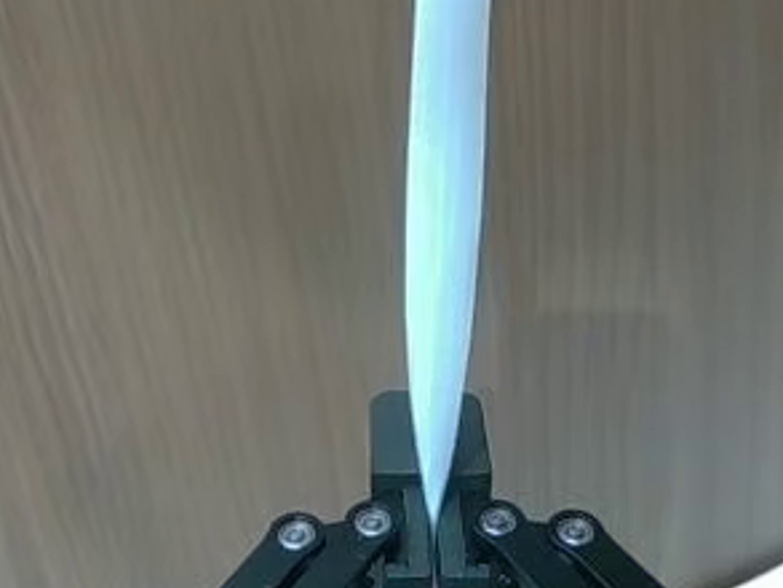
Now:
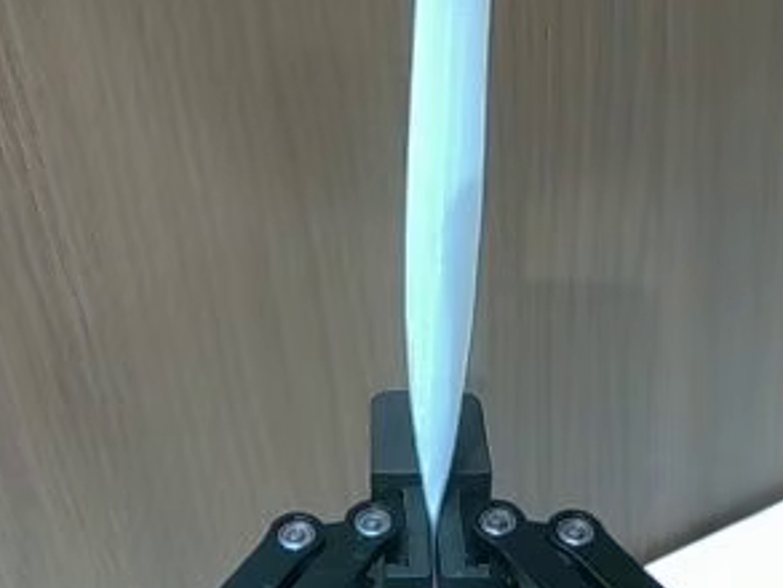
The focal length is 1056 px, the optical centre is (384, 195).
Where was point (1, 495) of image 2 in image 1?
[11, 579]
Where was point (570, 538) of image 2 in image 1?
on the gripper
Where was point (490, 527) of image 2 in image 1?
on the gripper
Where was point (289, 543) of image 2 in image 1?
on the gripper
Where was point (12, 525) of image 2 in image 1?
out of view
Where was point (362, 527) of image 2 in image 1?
on the gripper
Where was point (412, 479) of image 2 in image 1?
on the gripper
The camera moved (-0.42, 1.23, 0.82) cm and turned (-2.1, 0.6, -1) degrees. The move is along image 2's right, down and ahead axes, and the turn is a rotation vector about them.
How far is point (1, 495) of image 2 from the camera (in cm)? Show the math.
Match in image 1: (11, 579)
Lens distortion: small
Corrected for the turn = (11, 579) rotated by (2.1, -0.6, 1) degrees = (-3, 531)
Parallax in y = 531 - 495 = 36 px
Pixels from centre = 531 - 195 = 336 px
Depth = (focal length * move down - pixels from centre * move ahead) / parallax = (1056 * 1.23 - 336 * 0.82) / 36 = (1298.88 - 275.52) / 36 = 1023.36 / 36 = 28.4 cm
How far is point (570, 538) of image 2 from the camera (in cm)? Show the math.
Match in image 1: it moves with the camera, so can't triangulate
Depth by eye ~ 14.7 cm
